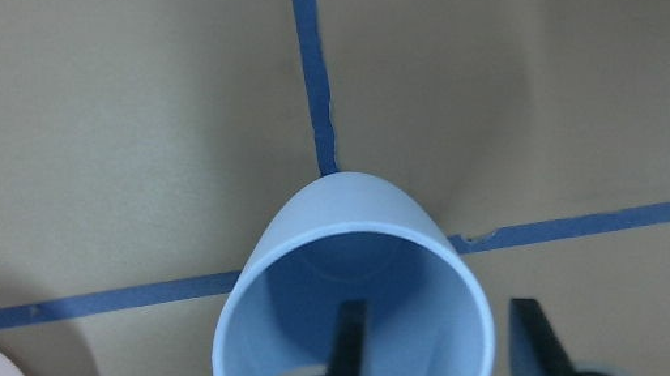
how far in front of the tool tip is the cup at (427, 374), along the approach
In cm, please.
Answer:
3.7 centimeters
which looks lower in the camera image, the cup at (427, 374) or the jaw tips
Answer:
the cup at (427, 374)
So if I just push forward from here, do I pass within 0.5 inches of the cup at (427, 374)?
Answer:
no
